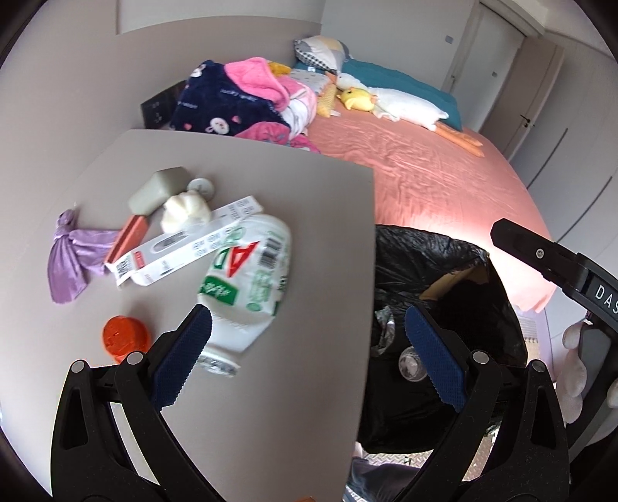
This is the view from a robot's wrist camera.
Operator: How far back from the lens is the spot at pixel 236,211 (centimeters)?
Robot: Looks like 23 cm.
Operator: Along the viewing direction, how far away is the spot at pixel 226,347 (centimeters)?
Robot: Its depth is about 15 cm.
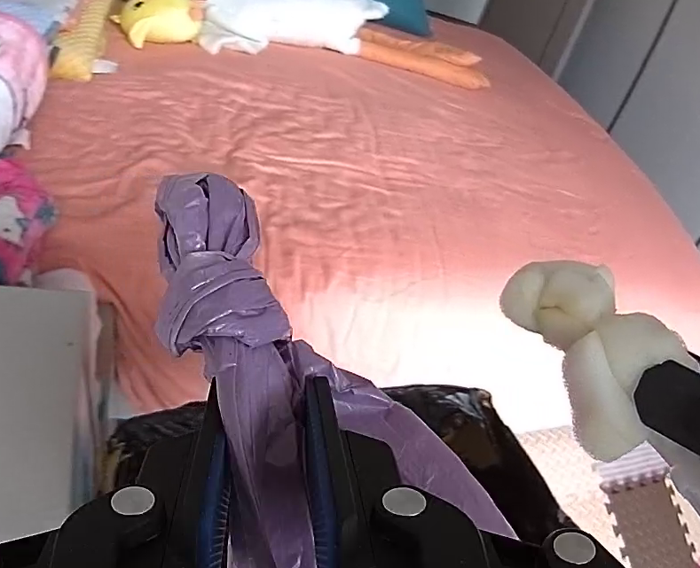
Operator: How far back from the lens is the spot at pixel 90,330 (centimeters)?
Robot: Looks like 29 cm.
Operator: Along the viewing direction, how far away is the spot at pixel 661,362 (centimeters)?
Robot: Its depth is about 13 cm.
